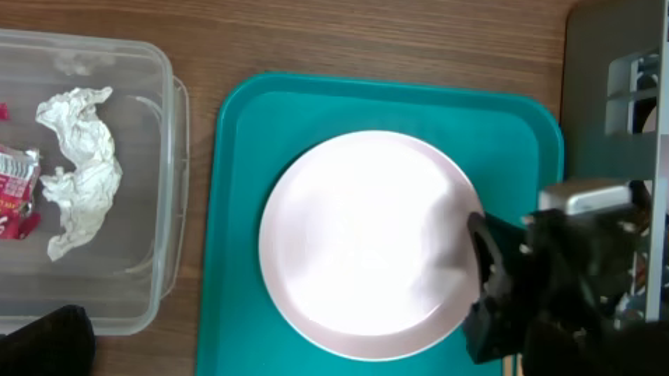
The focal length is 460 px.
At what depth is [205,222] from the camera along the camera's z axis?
38.5cm

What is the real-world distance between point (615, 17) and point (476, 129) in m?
0.14

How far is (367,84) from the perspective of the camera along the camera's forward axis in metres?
0.39

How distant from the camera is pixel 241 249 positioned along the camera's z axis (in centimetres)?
38.7

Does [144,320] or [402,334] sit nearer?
[144,320]

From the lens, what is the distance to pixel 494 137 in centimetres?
41.6

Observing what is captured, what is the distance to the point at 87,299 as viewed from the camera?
36.9 centimetres

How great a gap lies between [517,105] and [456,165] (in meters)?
0.08

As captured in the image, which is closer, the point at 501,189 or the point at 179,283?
the point at 179,283

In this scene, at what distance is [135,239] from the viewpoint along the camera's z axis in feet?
1.23

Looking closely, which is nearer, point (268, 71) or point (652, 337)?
point (652, 337)

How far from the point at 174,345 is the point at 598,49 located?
17.20 inches

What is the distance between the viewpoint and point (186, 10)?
1.252 feet

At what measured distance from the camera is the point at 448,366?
0.41 m

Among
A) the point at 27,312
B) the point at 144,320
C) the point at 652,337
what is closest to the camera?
the point at 652,337

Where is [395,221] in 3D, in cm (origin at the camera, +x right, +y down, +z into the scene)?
(5.2, 2.9, 40.0)

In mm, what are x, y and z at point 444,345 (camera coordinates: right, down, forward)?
(96, 139, 411)

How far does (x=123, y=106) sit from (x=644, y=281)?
0.43m

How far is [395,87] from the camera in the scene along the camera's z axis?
0.39 m

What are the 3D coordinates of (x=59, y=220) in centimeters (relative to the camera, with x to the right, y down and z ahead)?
(-22.5, 2.6, 36.0)

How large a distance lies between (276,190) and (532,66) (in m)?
0.26

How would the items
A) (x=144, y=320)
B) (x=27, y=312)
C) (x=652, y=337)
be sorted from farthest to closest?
(x=27, y=312)
(x=144, y=320)
(x=652, y=337)

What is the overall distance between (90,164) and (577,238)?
33.9 cm
